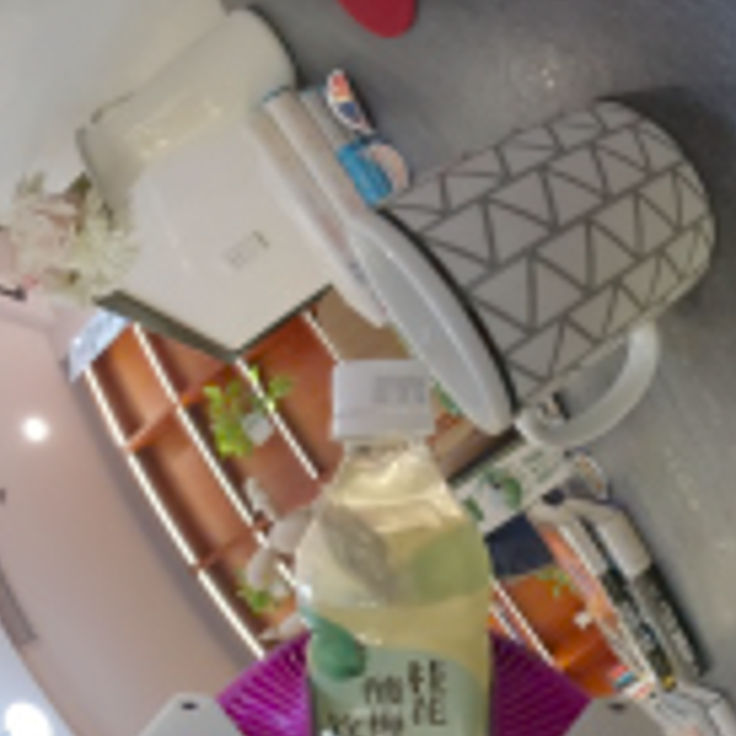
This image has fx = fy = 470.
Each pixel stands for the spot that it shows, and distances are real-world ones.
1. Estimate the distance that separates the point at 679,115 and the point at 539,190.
Around 56 mm.
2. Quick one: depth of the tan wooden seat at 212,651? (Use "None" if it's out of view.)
None
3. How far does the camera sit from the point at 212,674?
Around 1916 mm.
